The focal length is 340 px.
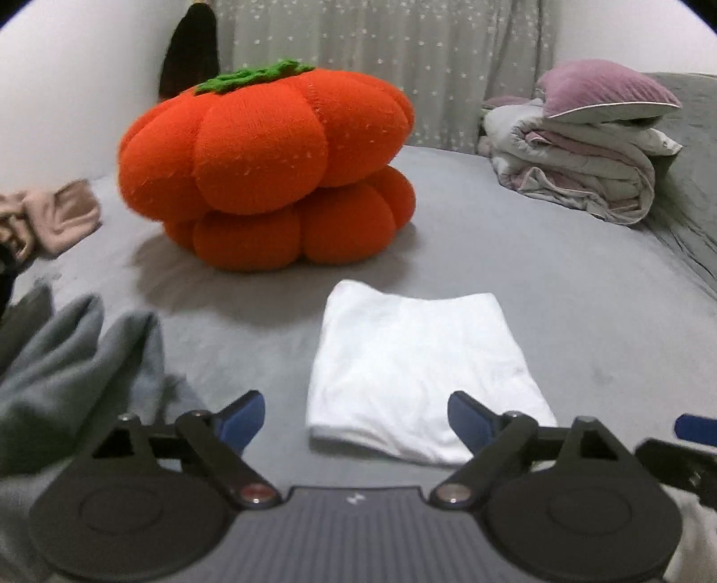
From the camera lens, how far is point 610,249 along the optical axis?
0.526 m

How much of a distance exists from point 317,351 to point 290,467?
0.351 feet

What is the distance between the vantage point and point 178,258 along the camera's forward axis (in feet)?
1.264

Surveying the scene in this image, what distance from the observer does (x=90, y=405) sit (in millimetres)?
137

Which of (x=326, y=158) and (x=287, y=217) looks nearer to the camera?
(x=326, y=158)

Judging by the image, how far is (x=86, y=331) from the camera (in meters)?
0.147

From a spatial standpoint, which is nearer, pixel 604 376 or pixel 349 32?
pixel 604 376

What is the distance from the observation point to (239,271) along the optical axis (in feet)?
1.197

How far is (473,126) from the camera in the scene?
1.852 metres

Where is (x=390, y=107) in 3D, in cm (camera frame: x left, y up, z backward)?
(-3.4, 19.7, -27.2)

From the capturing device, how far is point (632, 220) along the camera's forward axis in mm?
659

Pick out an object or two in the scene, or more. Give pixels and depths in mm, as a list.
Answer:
- grey bed (560,269): 426 mm
- folded white garment (419,372): 250 mm

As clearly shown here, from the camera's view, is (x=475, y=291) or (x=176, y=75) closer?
(x=475, y=291)

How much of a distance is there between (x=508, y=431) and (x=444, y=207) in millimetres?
566

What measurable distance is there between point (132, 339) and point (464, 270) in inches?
14.15

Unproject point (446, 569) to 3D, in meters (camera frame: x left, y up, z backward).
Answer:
(-0.014, -0.040, -0.041)

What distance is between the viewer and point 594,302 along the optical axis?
0.364 metres

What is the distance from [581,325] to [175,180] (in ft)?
1.461
